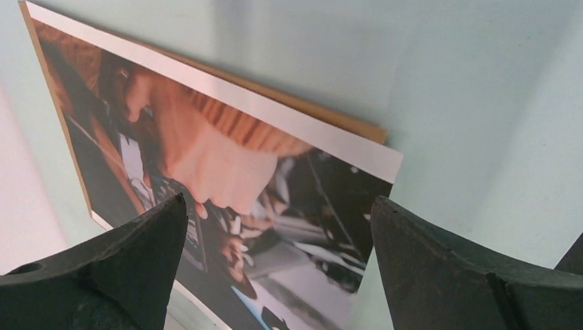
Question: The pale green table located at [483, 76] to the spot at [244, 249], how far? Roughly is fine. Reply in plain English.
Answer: approx 9 inches

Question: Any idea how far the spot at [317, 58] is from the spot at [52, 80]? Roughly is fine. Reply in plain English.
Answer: Close to 14 inches.

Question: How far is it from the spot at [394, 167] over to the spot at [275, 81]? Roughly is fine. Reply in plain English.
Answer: They're about 3 inches apart.

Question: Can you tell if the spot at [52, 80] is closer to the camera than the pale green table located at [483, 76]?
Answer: no

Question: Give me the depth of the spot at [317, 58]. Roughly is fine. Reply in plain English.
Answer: Looks like 7 inches.

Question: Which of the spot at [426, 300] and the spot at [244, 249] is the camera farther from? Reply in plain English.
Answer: It's the spot at [244, 249].

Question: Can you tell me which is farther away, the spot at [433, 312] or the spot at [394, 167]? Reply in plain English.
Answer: the spot at [394, 167]

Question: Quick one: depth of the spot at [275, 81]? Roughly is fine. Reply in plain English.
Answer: Estimated at 8 inches.

